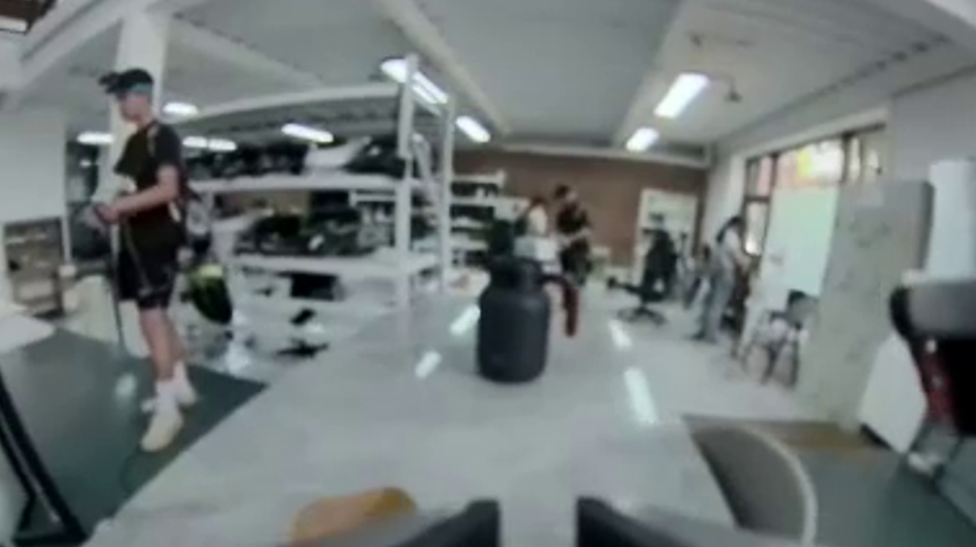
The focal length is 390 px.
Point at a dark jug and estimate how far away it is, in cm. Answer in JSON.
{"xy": [512, 326], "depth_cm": 64.2}
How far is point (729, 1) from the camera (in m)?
2.00
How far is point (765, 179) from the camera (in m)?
5.15
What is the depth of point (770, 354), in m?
3.44
